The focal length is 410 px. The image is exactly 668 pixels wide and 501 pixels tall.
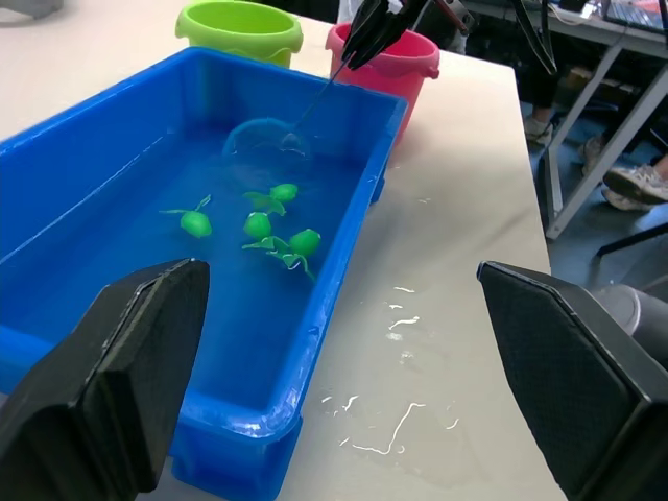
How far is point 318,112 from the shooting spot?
1.151 ft

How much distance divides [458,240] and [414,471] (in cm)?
19.9

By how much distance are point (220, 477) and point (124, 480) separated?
12.1 centimetres

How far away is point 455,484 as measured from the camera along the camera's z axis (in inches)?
7.88

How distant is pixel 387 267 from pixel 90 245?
0.200 metres

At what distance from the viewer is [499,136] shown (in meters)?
0.525

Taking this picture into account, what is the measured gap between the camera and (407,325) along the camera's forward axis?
27.0 centimetres

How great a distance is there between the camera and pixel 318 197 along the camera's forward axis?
0.333m

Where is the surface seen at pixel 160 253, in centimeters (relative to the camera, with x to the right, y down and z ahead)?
(-10.8, 0.6, 26.3)

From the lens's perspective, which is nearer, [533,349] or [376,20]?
[533,349]

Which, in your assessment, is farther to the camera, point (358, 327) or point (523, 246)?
point (523, 246)

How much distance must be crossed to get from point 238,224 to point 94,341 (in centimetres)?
23.7

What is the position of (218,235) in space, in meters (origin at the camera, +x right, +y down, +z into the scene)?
(-0.076, -0.006, 0.282)

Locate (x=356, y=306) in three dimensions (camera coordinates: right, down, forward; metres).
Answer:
(0.017, 0.041, 0.275)

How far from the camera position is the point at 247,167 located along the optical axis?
355 mm

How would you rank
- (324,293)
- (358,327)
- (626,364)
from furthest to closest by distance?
(358,327) > (324,293) > (626,364)

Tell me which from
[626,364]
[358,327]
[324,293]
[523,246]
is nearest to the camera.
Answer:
[626,364]

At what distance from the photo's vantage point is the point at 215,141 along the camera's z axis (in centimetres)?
37.9

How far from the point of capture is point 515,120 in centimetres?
57.1

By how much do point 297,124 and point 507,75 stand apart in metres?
0.515

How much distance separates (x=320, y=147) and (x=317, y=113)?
0.029m

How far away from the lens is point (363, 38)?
33.7cm

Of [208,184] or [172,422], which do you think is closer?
[172,422]
